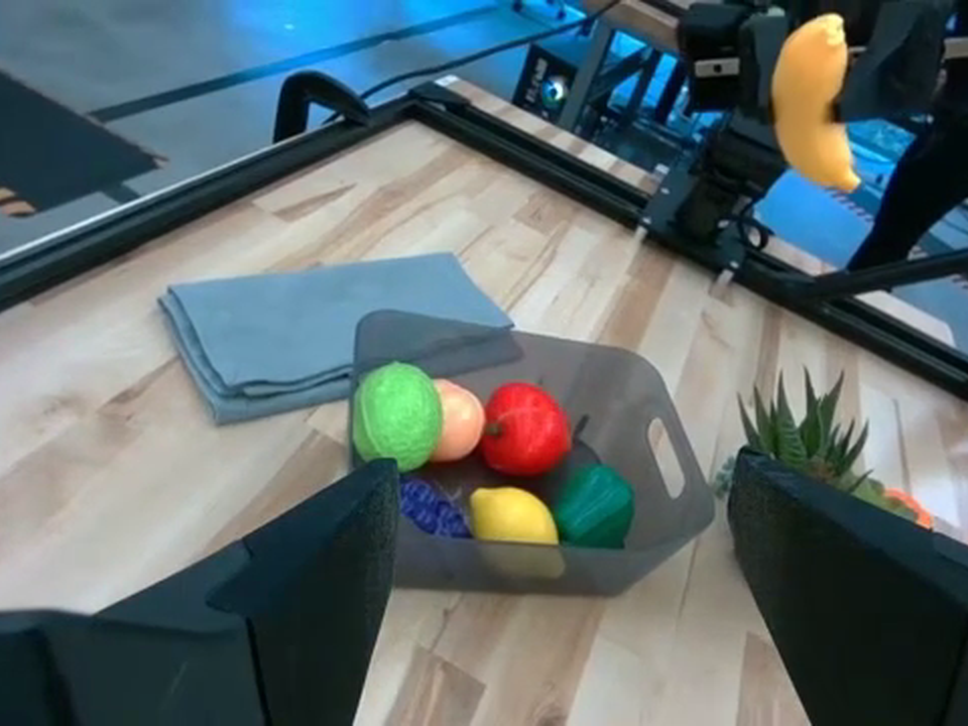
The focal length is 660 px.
Question: Is the light green toy fruit near (398, 400) found to the left or right of the yellow banana in this wrist-cam image?
Answer: Left.

Question: In the image, is the light green toy fruit near (398, 400) down or up with respect to the yellow banana?
Answer: Down.

